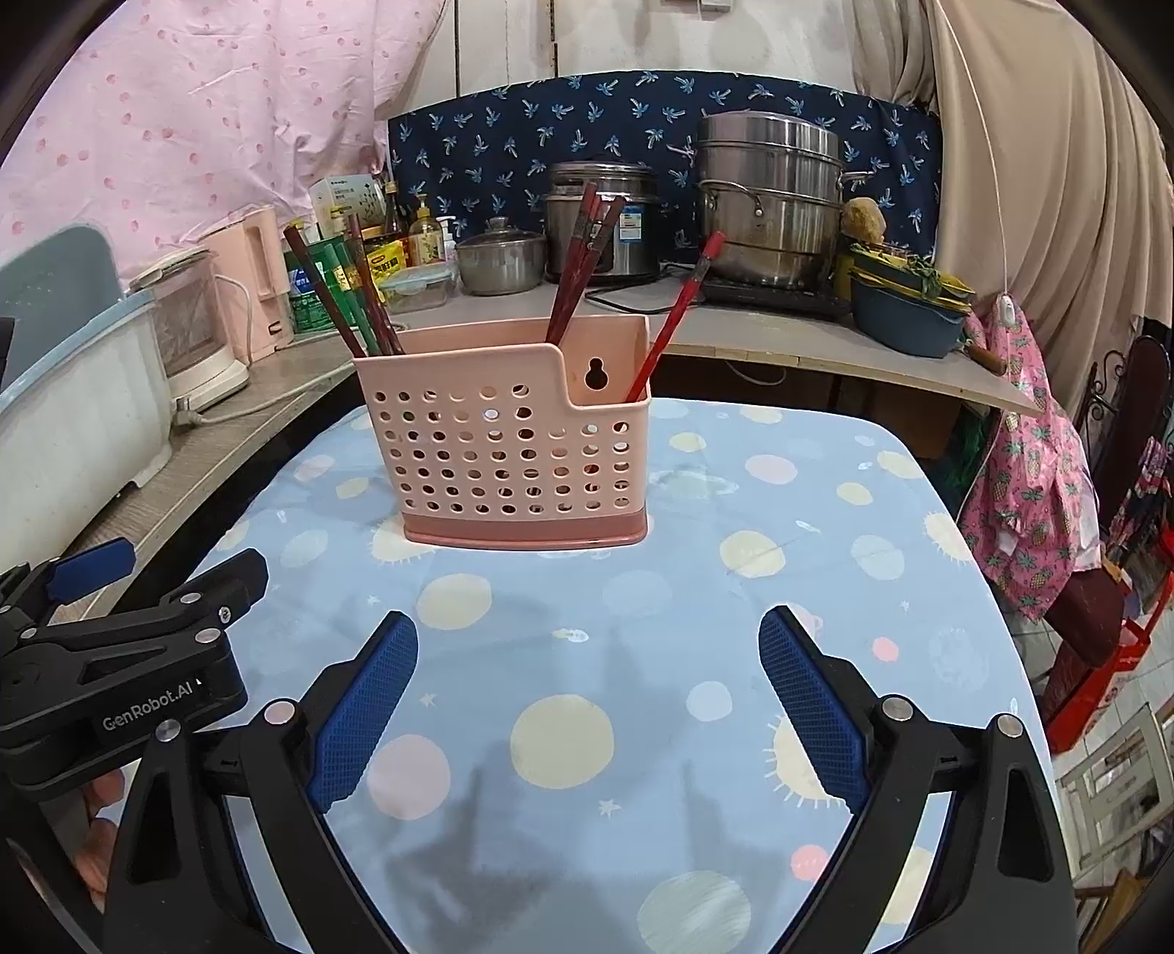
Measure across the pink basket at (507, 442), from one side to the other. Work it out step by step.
Actual size ≈ 15.9 cm
Opposite edges: (500, 321), (510, 549)
Apparent size = √((510 − 500)² + (549 − 321)²) = 228 px
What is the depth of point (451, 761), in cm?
19.4
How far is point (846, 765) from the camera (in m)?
0.062
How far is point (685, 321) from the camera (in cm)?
64.6
